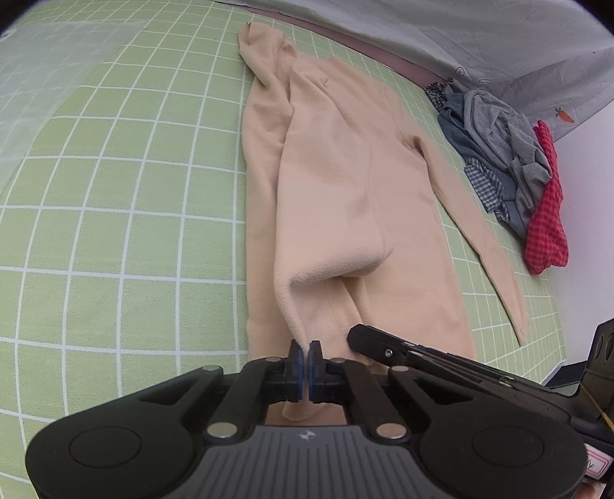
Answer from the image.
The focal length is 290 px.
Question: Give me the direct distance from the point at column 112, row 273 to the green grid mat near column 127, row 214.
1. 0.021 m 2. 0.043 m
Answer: 2

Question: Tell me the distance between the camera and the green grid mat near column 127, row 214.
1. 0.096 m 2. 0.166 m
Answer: 2

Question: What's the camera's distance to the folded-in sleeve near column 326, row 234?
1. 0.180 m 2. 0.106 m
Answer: 1

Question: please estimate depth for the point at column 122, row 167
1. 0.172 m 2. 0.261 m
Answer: 1

